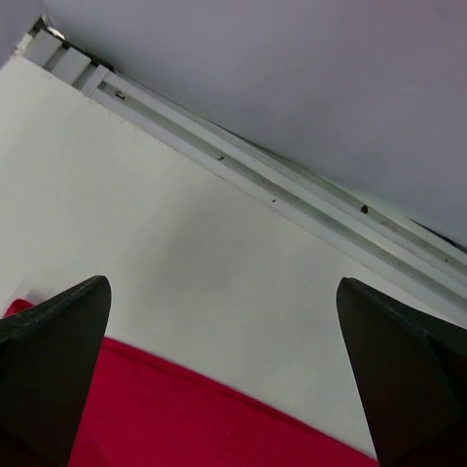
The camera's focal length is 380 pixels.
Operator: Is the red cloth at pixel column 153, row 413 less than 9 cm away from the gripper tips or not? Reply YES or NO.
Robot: NO
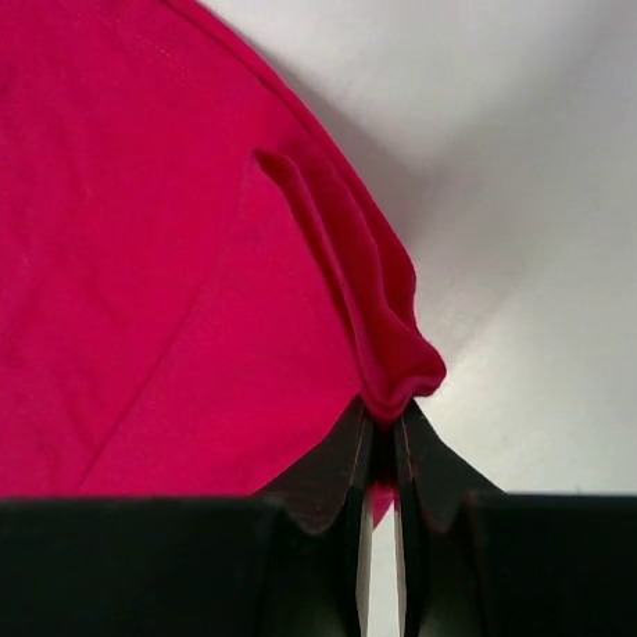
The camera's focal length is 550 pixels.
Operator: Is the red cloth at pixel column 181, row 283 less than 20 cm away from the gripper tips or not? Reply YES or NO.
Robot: YES
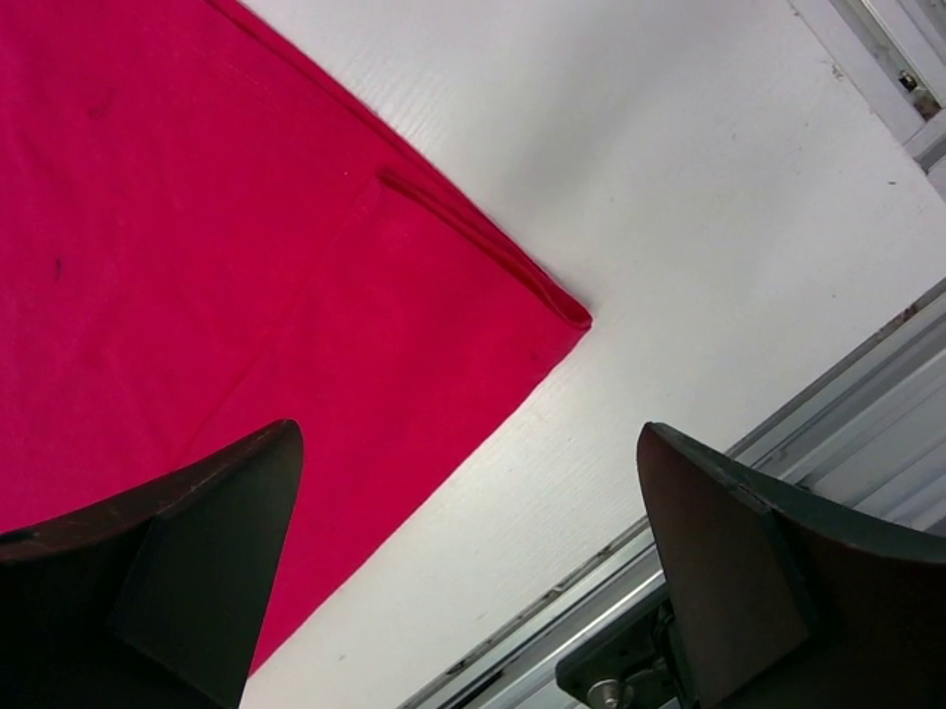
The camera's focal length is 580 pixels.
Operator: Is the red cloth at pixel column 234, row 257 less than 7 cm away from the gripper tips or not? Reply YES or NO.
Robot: NO
